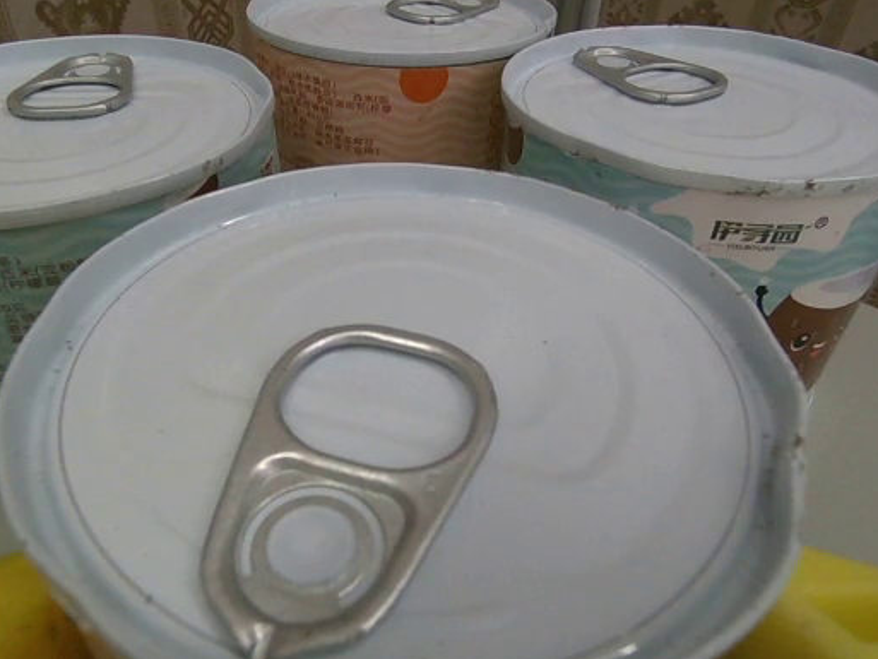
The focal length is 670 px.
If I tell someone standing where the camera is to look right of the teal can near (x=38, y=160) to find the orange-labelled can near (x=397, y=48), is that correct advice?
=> yes
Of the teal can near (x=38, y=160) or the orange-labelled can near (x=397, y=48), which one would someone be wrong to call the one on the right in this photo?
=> the teal can
